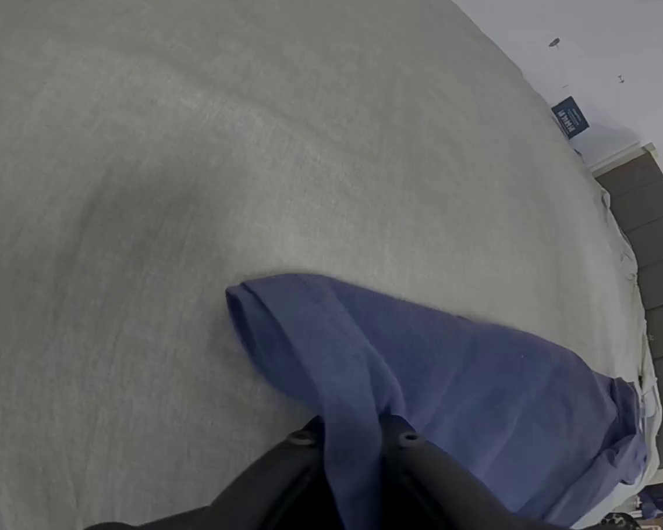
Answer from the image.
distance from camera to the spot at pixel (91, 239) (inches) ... 3.1
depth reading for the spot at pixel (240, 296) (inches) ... 3.9
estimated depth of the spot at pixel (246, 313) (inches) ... 3.9
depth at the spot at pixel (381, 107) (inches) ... 7.5
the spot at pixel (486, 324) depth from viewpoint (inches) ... 6.7
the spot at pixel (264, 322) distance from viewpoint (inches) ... 3.9
